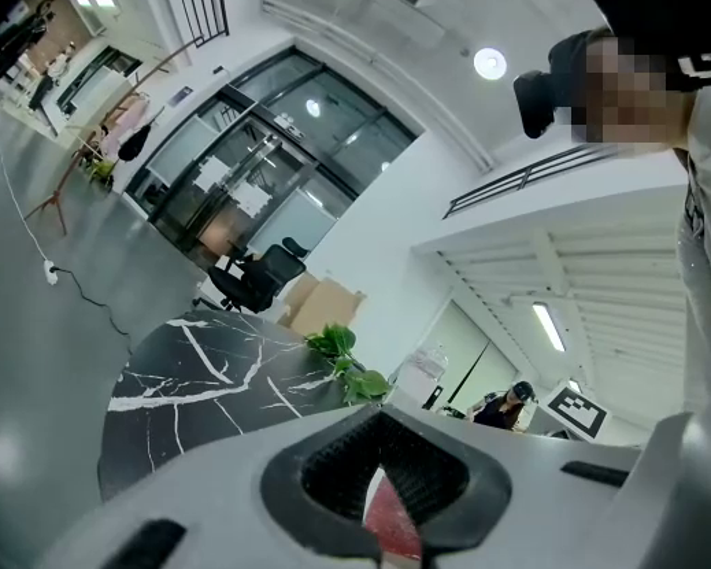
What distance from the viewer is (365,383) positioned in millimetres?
425

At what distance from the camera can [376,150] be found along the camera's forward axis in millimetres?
3658

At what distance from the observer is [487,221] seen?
1.88 m

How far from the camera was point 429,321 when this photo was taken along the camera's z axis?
3.54m

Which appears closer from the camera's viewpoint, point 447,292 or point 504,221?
point 504,221

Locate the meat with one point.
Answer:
[397, 524]

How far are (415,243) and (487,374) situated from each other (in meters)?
3.61

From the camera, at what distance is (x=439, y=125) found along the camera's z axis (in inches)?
136.25

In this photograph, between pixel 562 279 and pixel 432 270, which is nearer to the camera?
pixel 562 279

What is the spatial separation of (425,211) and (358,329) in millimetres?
2360

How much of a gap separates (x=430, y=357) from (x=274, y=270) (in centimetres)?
208.2

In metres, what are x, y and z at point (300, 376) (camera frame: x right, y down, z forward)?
(-0.097, 0.156, 0.332)

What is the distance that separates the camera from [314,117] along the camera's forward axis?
3380 millimetres

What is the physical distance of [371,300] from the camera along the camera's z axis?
3270mm

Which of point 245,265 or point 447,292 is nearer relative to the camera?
point 245,265

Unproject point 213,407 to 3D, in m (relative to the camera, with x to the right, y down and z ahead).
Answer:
(-0.126, 0.102, 0.144)

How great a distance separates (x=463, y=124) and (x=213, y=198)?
15.340 feet

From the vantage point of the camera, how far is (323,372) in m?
0.42
